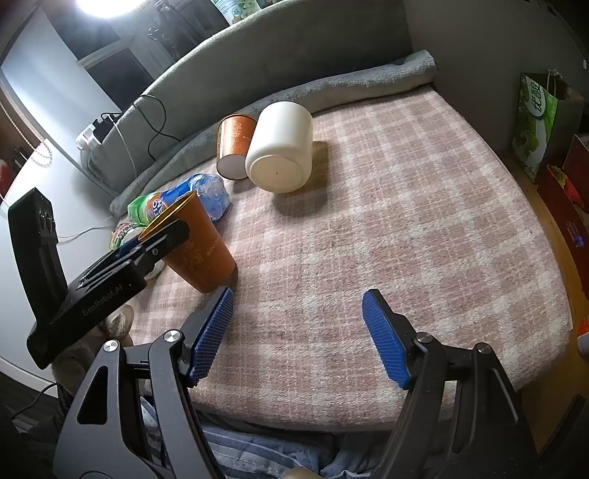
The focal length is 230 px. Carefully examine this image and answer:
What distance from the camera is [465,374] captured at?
54 mm

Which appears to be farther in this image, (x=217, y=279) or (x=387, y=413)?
(x=217, y=279)

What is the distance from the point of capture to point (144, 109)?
336 mm

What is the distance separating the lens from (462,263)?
13.7 cm

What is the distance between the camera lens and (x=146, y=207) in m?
0.29

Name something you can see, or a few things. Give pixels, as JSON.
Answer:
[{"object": "green bag", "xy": [541, 121]}]

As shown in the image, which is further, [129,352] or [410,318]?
[410,318]

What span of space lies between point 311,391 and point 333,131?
0.974 feet

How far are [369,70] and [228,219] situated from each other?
299 millimetres

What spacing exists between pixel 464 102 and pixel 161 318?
2.124 ft

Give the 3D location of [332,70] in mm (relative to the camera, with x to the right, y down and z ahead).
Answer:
(62, -272, 306)

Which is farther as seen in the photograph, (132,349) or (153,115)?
(153,115)

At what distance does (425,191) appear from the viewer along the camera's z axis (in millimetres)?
183

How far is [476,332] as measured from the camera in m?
0.11

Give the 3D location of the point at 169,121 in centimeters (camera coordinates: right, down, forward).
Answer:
(-25.9, -22.9, 37.2)

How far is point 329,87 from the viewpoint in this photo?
28.2 centimetres

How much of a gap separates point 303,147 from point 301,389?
216 millimetres

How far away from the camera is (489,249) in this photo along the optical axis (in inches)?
5.05
